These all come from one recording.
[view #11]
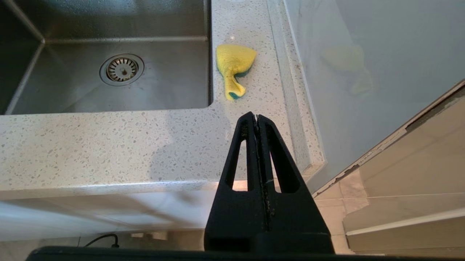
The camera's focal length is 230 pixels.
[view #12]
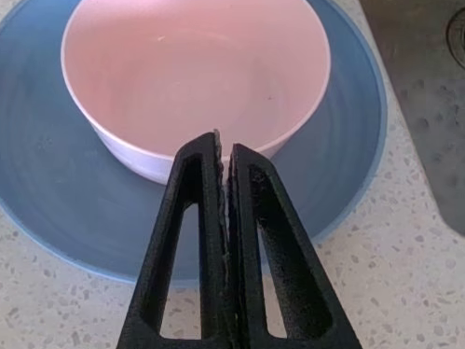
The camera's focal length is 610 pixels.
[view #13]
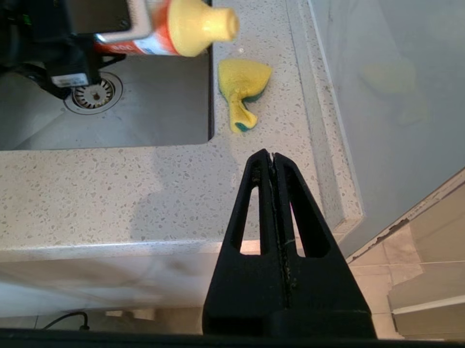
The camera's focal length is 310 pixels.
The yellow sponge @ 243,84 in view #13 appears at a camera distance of 34.4 centimetres.
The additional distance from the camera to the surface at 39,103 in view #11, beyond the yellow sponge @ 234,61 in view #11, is 23.2 centimetres.
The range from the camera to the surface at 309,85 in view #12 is 27.3 centimetres.
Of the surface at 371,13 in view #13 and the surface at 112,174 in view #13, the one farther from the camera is the surface at 112,174 in view #13.
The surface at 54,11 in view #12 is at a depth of 31.8 centimetres.
